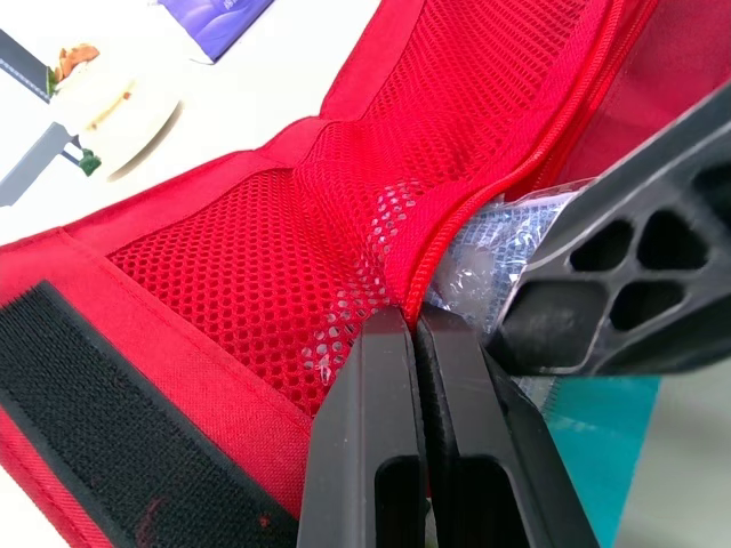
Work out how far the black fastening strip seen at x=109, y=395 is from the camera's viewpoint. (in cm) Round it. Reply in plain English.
From the viewpoint of this photo, the black fastening strip seen at x=109, y=395 is 10 centimeters away.

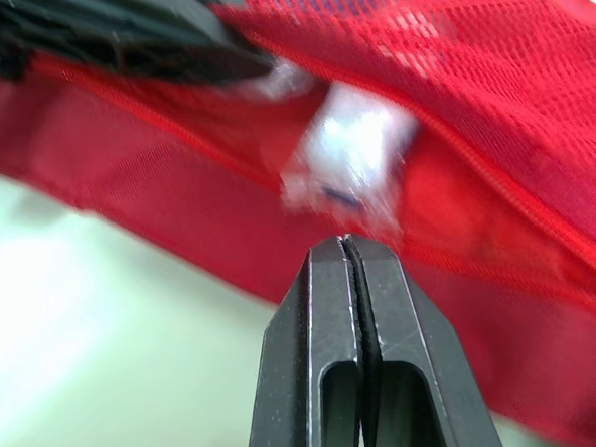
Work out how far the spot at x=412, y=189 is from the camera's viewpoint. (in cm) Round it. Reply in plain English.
From the viewpoint of this photo, the spot at x=412, y=189 is 12 centimeters away.

